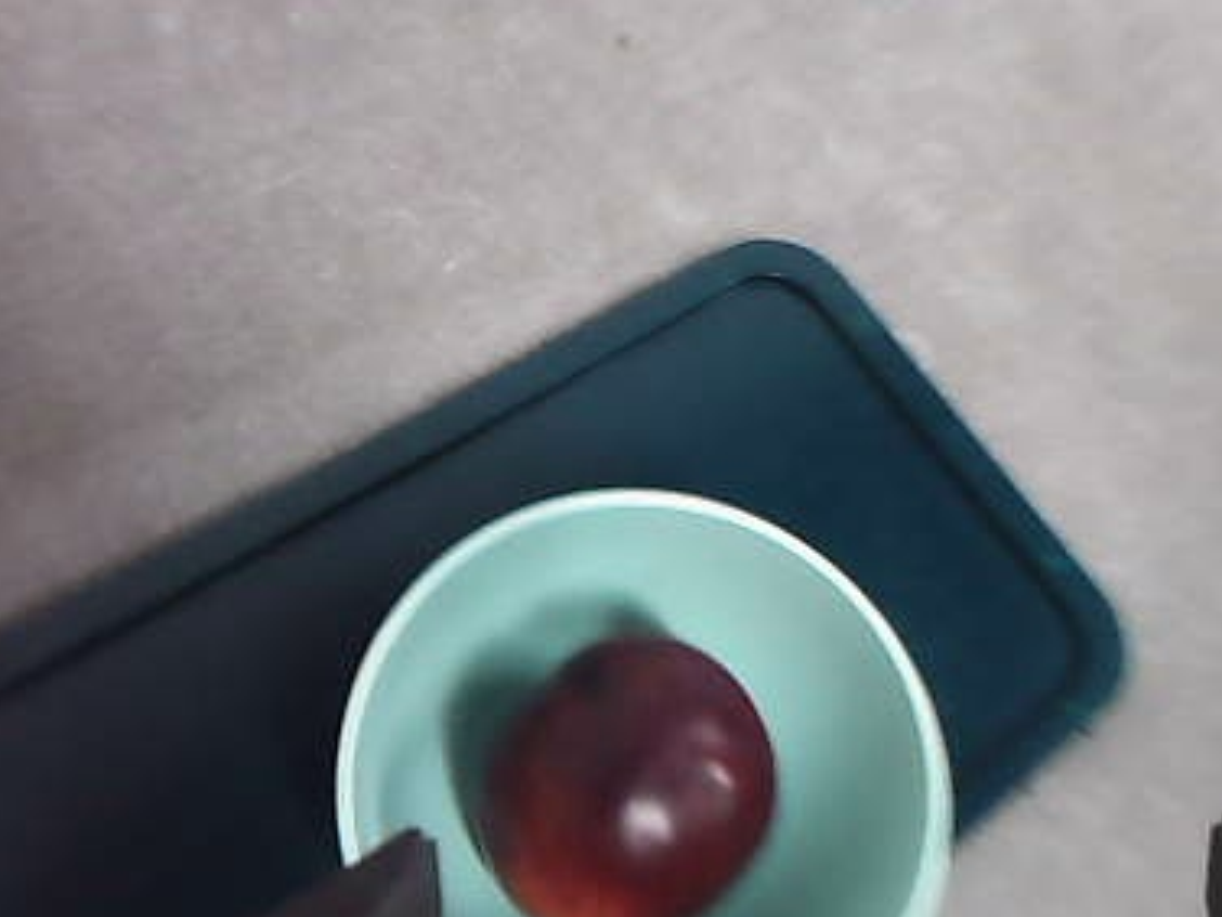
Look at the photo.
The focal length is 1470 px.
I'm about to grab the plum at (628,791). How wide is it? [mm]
About 64 mm across.
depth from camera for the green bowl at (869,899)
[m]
It's 0.314 m away.
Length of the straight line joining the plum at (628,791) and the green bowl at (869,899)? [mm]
Around 58 mm, point to point.
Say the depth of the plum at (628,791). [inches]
11.7 in, roughly.
